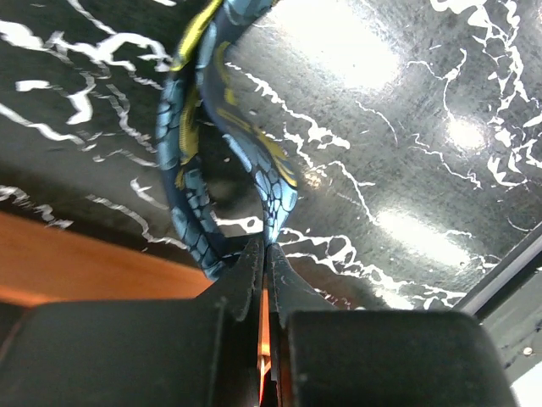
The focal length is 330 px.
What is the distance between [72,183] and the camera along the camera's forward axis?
6.76 inches

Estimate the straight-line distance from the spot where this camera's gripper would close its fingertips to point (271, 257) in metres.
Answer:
0.029

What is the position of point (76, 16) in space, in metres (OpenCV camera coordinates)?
(-0.082, -0.080, 0.137)

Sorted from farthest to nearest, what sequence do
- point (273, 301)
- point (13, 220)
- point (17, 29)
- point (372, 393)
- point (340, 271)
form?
point (340, 271) > point (13, 220) > point (17, 29) > point (273, 301) > point (372, 393)

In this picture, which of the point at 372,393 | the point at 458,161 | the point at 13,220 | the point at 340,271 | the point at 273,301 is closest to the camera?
the point at 372,393

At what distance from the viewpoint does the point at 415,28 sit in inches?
6.38

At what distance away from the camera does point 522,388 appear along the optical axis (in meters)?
0.370

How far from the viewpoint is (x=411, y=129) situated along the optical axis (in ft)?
0.621

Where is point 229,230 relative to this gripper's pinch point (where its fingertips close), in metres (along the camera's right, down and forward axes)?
(-0.024, -0.005, 0.053)

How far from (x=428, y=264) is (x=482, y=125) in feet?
0.348

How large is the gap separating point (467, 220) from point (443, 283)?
2.34 inches

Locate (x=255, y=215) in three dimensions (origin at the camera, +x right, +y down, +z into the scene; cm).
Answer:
(-1.0, 0.6, 20.1)

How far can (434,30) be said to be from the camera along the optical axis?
0.164m

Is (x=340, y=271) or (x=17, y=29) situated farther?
(x=340, y=271)

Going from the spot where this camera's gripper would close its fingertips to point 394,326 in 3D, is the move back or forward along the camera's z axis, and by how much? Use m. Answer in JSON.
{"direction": "back", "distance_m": 0.116}

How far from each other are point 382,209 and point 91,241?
7.00 inches

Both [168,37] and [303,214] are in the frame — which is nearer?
[168,37]

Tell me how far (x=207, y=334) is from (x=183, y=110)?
13.3 centimetres

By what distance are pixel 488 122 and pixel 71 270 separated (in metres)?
0.247

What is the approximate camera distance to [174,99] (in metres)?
0.144

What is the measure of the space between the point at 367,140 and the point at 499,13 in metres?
0.088

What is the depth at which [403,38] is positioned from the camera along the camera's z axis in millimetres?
164

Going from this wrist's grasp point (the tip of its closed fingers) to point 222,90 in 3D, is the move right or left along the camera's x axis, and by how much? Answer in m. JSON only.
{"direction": "left", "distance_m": 0.021}

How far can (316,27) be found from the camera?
155 mm

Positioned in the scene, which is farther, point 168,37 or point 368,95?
point 368,95

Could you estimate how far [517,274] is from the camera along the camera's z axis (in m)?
0.274

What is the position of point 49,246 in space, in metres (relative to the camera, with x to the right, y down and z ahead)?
(-0.115, 0.021, 0.170)
